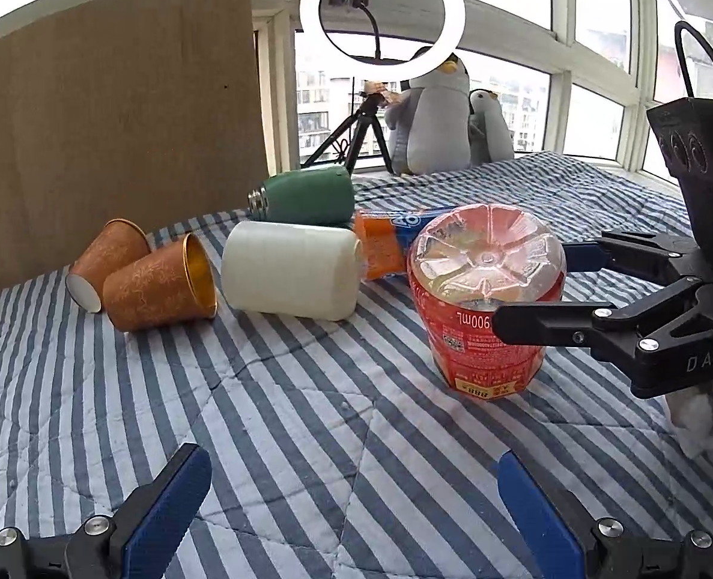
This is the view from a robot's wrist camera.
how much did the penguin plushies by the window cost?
I can't tell what the penguin plushies cost from a photo.
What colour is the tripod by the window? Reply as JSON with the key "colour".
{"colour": "black"}
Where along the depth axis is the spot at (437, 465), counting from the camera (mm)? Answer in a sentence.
From the lens, the spot at (437, 465) is about 179 mm away.
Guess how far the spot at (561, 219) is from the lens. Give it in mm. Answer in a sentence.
The spot at (561, 219) has a depth from the camera of 522 mm.
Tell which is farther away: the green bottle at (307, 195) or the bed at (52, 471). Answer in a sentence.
Between the green bottle at (307, 195) and the bed at (52, 471), the greater distance from the camera belongs to the green bottle.
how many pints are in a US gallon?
There are 8 US pints in a US gallon.
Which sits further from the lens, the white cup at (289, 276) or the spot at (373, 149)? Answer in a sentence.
Looking at the spot at (373, 149) and the white cup at (289, 276), the one further back is the spot at (373, 149).
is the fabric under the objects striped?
Yes, the fabric has stripes.
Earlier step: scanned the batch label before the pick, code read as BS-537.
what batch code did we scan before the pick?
Batch code BS-537.
